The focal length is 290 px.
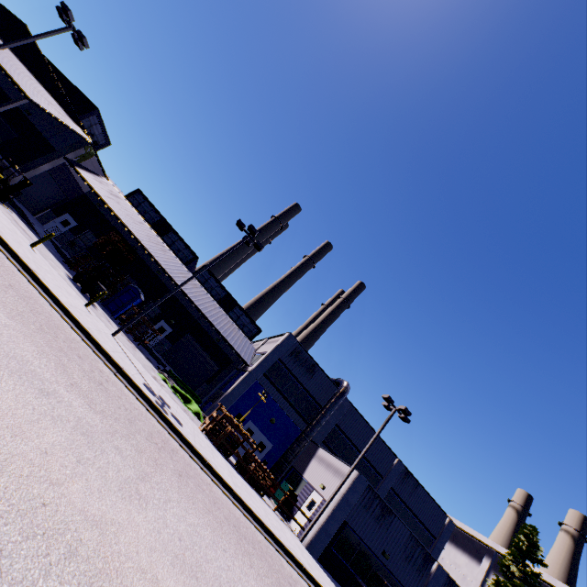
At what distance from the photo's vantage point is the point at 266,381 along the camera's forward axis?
25.6 meters

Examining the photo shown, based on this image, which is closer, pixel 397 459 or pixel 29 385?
pixel 29 385

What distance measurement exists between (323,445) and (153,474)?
72.3ft

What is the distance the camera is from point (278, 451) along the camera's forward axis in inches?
974

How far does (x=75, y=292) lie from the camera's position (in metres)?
17.4

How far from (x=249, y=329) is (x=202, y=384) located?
875 cm

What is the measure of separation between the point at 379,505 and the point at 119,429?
17.8 meters

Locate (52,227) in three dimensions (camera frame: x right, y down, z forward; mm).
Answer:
(-21751, -6007, 26516)

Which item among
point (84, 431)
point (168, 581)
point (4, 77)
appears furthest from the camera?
point (4, 77)

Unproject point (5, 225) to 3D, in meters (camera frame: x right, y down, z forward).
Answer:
(-13.25, -3.14, 13.48)

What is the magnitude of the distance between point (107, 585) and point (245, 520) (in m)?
9.24

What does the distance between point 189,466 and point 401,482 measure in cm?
2546

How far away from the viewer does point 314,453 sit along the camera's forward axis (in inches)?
936

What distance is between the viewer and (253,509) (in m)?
12.1

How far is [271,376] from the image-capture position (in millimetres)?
25938

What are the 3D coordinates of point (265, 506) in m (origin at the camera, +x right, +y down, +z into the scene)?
(-1.48, 11.30, 15.55)

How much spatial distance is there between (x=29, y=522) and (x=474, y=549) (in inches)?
2400

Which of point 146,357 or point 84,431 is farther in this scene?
point 146,357

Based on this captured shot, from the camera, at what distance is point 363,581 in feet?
56.8

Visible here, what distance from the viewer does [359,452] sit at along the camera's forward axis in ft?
88.9

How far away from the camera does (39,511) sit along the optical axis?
3.38 meters

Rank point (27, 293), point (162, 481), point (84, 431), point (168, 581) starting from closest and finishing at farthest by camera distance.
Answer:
1. point (168, 581)
2. point (84, 431)
3. point (162, 481)
4. point (27, 293)

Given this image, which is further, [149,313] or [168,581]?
[149,313]
